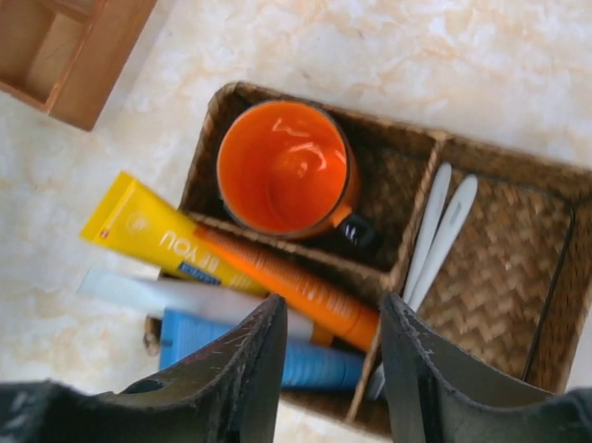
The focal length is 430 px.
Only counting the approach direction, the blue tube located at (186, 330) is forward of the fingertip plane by 43 millimeters.
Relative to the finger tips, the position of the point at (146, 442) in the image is lower.
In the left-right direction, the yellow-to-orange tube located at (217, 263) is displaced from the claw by 81 millimeters left.
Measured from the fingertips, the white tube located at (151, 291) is 151 millimeters away.
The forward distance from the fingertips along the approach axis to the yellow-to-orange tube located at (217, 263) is 94 millimeters.
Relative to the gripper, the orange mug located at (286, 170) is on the left.
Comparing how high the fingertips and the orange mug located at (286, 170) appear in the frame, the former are lower.
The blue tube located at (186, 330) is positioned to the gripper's left.
